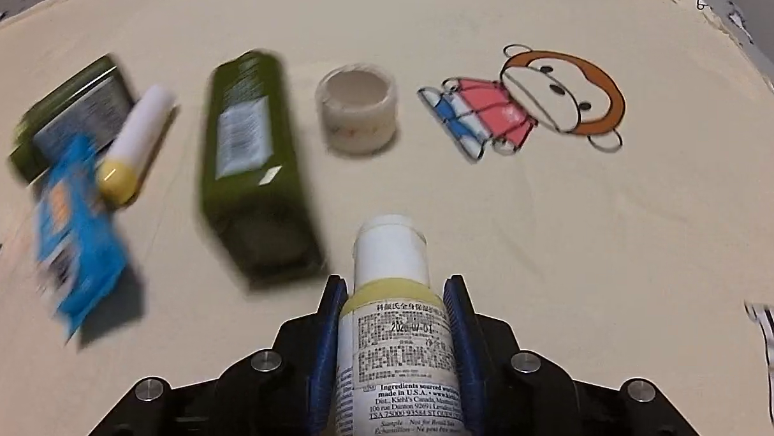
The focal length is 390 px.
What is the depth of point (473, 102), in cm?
19.1
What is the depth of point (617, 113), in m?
0.190
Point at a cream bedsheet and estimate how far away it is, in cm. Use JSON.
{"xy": [584, 253], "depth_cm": 13.6}
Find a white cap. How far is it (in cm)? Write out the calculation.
Location: (391, 252)
Endpoints: (354, 253), (426, 249)
Span in the image = √((426 - 354)² + (253 - 249)²) = 72 px
True span ≈ 2.1 cm
Depth = focal length · true span / span in the image = 390 · 2.1 / 72 = 11.4 cm
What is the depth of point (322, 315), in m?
0.095
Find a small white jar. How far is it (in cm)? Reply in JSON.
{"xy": [358, 106], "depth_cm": 15.3}
